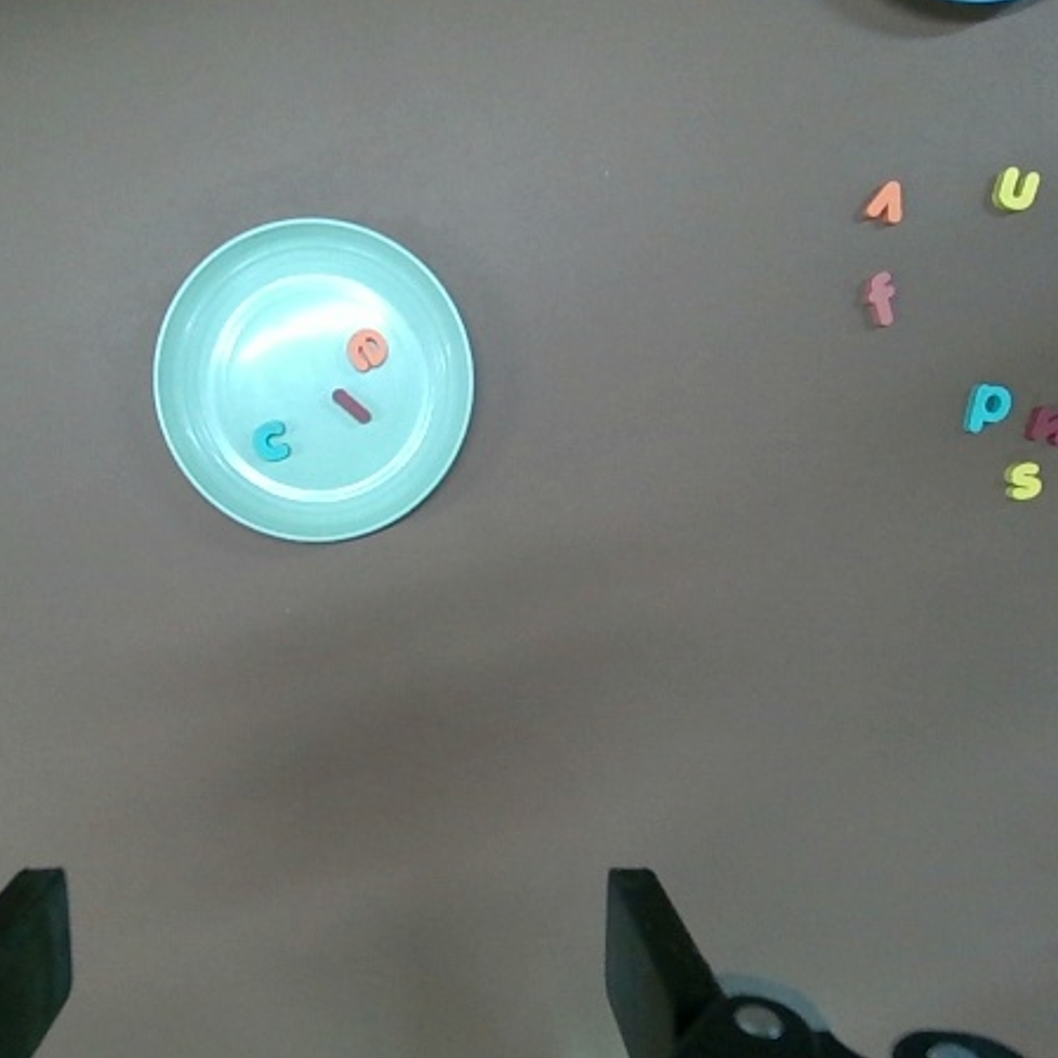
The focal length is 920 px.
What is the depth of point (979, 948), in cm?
66.4
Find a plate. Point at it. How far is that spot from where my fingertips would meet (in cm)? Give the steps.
Where the fingertips would meet: pixel (341, 888), depth ~ 16.4 cm
Plate: pixel (314, 366), depth ~ 58.3 cm
Forward = object depth - fingertip depth = 58.3 - 16.4 = 41.9 cm
Right of the fingertips ~ -4.3 cm
Down from the fingertips ~ -17.5 cm
Distance = sqrt(forward**2 + right**2 + down**2) = sqrt(41.9**2 + (-4.3)**2 + (-17.5)**2) = 45.6 cm
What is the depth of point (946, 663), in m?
0.629
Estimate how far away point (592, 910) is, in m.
0.651
